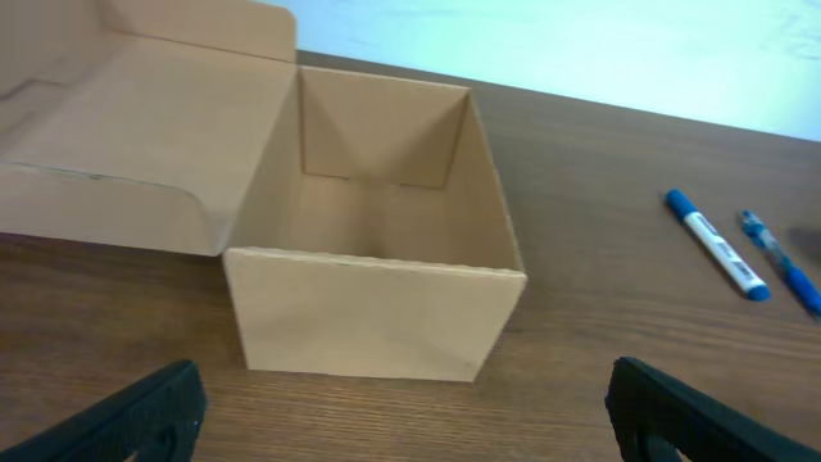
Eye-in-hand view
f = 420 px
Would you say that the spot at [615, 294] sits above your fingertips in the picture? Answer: yes
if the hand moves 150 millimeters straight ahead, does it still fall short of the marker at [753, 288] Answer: yes
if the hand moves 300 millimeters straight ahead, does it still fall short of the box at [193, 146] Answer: no
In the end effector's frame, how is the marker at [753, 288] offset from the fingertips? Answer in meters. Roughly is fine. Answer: right by 0.29 meters; down by 0.13 meters; forward by 0.23 meters
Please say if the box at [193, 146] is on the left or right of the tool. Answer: left
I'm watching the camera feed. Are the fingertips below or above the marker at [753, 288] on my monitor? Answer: below
